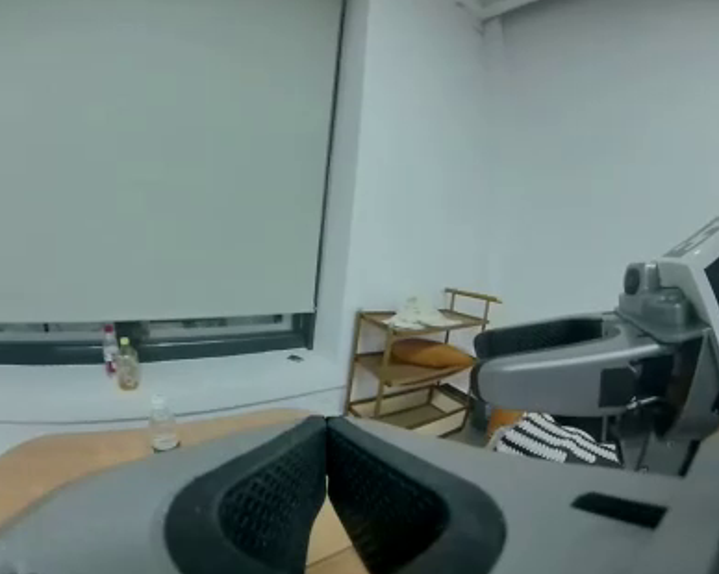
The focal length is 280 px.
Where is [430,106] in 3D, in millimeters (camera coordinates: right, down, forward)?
(412, -990, 1378)

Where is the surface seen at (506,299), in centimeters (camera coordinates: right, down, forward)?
(94.6, 7.9, 171.9)

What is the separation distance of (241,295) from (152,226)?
489 millimetres

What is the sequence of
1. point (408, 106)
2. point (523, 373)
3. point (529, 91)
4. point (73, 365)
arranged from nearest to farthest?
point (523, 373) < point (73, 365) < point (408, 106) < point (529, 91)

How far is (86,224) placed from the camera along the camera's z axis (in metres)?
0.764

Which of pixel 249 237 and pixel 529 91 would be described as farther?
pixel 529 91

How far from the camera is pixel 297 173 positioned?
4.093 ft

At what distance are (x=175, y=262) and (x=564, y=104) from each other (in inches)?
88.69

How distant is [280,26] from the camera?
101.7 cm

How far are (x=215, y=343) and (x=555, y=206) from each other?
80.11 inches

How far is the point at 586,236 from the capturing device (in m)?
1.341

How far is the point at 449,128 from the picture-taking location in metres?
1.492

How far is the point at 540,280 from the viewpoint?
1.559 metres

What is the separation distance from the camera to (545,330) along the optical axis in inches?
7.99

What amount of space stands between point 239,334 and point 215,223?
0.642 m

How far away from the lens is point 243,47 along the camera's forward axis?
0.952m

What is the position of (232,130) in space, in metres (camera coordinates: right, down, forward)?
(-0.531, -0.677, 1.027)

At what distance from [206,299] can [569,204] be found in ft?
6.450

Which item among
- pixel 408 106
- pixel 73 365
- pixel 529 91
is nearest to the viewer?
pixel 73 365

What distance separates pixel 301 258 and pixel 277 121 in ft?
2.183

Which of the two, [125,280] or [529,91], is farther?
[529,91]

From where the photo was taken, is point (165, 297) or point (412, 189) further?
point (412, 189)

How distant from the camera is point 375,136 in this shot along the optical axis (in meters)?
1.210
